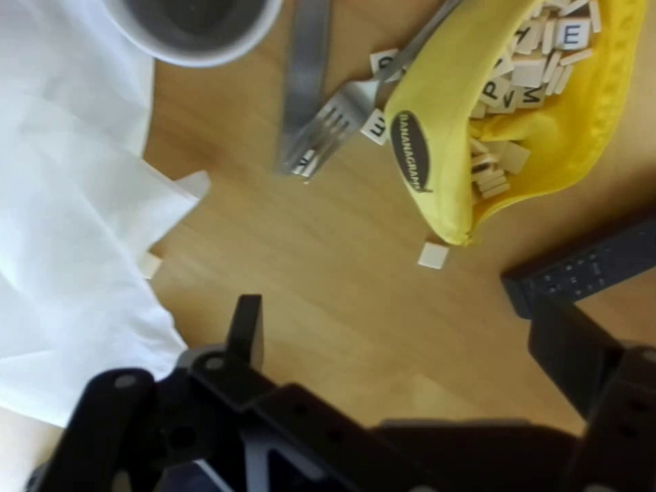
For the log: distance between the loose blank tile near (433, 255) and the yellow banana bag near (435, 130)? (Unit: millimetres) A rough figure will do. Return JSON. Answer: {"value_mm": 109}
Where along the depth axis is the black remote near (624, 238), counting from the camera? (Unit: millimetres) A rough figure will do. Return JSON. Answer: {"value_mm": 378}
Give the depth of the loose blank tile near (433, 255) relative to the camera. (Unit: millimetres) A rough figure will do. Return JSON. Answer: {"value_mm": 382}
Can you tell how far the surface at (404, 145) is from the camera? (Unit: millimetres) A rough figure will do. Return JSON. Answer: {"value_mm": 324}
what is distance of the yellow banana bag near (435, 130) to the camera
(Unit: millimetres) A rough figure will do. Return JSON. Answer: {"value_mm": 306}
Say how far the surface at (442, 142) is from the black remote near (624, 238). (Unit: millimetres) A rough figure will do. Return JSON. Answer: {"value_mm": 174}
